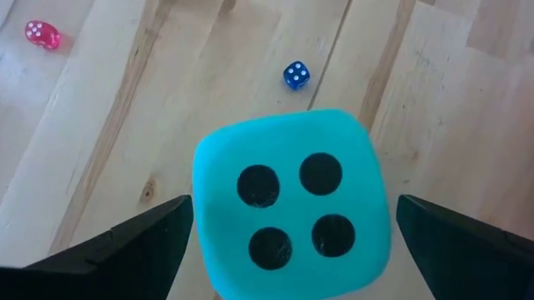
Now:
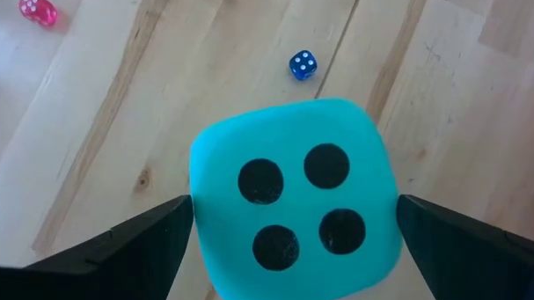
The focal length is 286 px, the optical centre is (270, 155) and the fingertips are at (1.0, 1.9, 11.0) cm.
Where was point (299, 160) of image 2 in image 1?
[295, 167]
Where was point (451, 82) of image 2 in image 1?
[441, 85]
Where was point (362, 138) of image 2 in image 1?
[354, 147]
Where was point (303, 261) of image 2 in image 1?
[295, 262]
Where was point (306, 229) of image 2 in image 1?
[299, 232]
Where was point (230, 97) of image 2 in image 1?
[227, 108]
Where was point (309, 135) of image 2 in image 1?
[304, 143]
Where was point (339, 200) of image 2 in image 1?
[331, 205]
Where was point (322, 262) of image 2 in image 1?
[313, 263]
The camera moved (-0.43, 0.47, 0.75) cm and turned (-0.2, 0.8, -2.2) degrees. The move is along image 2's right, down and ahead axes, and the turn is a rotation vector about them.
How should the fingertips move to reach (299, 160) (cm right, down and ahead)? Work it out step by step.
Same point in image 1: (295, 167)
Lens distortion: small
Without the rotation = (295, 167) rotated by (0.2, -0.8, 2.2) degrees = (291, 167)
Disparity in x = 291 - 299 = -8 px, too small to triangulate
Estimated depth ≈ 11.3 cm
Right of the camera = (x - centre x) * depth / focal length = (299 - 270) * 11.3 / 286 = 1.1 cm
Down from the camera = (y - centre y) * depth / focal length = (160 - 155) * 11.3 / 286 = 0.2 cm
Offset = (right, down, depth) - fingertips = (1.1, 0.2, 11.3) - (1.0, 1.9, 11.0) = (0.1, -1.7, 0.3) cm
If I closed now, would that point be between the fingertips? maybe
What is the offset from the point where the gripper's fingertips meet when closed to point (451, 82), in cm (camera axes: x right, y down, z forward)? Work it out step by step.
Same point in image 1: (441, 85)
Lens distortion: small
Without the rotation = (441, 85) rotated by (0.2, -0.8, 2.2) degrees = (438, 91)
Disparity in x = 438 - 451 = -13 px
Pixels from centre = 438 - 270 = 168 px
Depth = (focal length * move right - pixels from centre * move ahead) / disparity = (286 * (-0.43) - 168 * 0.75) / (-13) = (-122.98 - 126) / (-13) = -248.98 / (-13) = 19.2 cm
Right of the camera ≈ 12.3 cm
Down from the camera ≈ -5.0 cm
Offset = (right, down, depth) - fingertips = (12.3, -5.0, 19.2) - (1.0, 1.9, 11.0) = (11.3, -6.9, 8.2) cm
If I closed now, would that point be between the fingertips? no
